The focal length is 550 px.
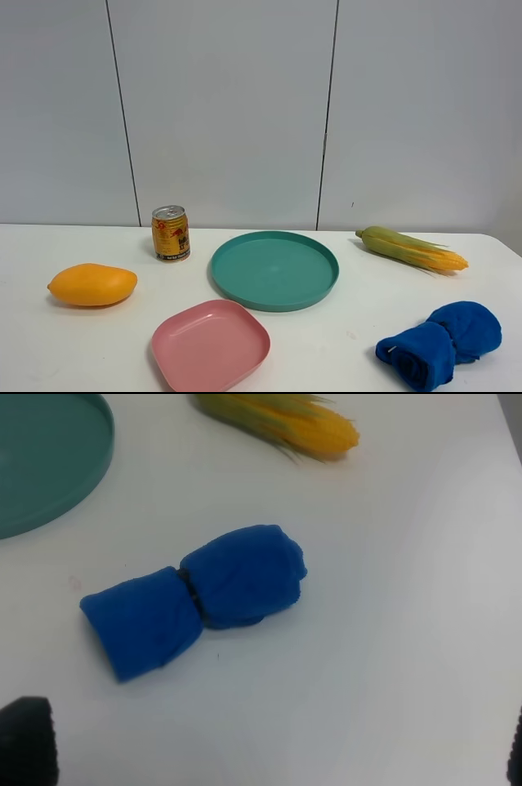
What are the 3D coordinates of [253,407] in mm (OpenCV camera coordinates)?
(-7, -168, 521)

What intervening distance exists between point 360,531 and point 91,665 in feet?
0.819

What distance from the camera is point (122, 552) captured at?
0.477 meters

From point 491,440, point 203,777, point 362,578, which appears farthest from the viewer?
point 491,440

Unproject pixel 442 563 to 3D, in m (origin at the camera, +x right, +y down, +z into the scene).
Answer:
(0.152, -0.022, 0.463)

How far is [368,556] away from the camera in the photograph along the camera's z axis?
470mm

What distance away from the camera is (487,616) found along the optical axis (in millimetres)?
430

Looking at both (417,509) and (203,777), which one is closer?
(203,777)

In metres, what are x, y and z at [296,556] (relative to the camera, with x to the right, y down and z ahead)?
(0.026, -0.025, 0.407)

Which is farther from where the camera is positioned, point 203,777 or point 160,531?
point 160,531

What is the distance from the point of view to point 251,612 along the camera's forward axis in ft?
1.319

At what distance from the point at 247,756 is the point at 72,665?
14.9 cm

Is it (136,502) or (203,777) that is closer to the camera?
(203,777)

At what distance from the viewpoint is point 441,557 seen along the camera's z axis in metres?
0.467

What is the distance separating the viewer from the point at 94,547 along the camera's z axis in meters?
0.481

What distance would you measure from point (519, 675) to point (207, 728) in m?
0.226

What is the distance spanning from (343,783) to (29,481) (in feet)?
1.258

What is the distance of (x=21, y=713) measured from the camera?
0.105 m

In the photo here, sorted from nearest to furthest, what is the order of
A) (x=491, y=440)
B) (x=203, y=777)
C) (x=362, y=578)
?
(x=203, y=777) < (x=362, y=578) < (x=491, y=440)

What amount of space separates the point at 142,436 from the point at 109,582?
18.4 centimetres

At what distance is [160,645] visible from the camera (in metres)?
0.381

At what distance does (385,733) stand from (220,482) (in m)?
0.277

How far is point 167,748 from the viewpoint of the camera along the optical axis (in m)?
0.374
